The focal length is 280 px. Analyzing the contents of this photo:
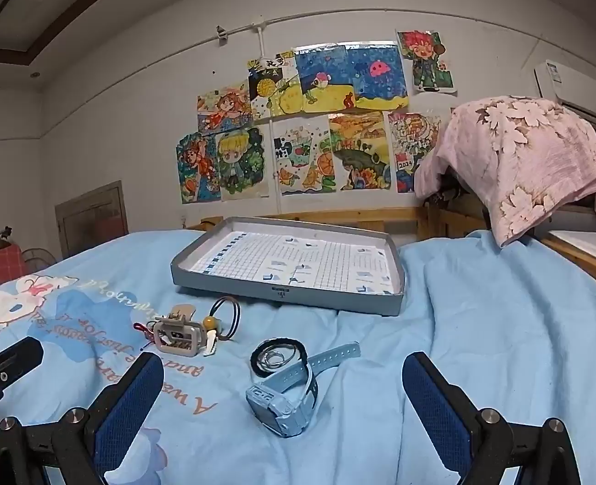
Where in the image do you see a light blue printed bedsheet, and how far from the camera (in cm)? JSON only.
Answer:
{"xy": [486, 332], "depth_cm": 21.7}

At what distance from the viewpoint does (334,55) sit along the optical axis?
3.694 ft

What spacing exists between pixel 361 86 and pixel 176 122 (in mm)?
967

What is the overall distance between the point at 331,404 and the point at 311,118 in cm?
123.6

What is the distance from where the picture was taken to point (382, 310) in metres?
0.34

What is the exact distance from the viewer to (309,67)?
1163 mm

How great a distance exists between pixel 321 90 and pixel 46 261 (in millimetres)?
2204

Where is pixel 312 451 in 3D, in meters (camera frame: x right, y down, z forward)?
(0.011, 0.136, 0.149)

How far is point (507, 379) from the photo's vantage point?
15.4cm

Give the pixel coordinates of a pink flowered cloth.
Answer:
[527, 162]

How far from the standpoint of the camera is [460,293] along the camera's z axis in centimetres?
30.8

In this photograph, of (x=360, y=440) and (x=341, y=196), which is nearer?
(x=360, y=440)

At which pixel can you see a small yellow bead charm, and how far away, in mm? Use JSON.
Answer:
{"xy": [210, 322], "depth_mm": 317}

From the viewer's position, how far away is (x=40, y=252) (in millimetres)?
1512

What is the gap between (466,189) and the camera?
71.8cm

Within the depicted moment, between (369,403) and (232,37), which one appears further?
(232,37)

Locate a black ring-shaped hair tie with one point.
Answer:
(279,357)

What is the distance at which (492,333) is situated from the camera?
0.21 m

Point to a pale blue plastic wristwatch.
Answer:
[286, 396]

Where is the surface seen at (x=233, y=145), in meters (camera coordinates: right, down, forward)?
(-0.306, -0.479, 1.309)

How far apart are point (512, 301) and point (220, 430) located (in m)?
0.32

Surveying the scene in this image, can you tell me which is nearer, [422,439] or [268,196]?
[422,439]
